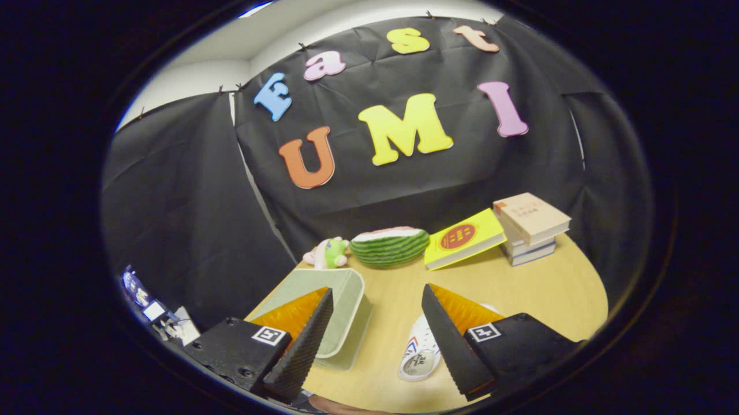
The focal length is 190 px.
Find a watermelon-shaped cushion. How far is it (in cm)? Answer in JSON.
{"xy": [389, 246], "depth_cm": 60.6}
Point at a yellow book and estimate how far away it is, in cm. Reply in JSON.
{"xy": [465, 237], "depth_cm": 54.6}
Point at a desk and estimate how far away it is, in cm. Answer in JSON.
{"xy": [519, 288], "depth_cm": 33.9}
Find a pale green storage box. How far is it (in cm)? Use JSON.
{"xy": [346, 323], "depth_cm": 30.7}
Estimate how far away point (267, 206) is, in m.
1.091
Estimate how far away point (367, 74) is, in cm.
65.2
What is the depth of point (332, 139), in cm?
82.6
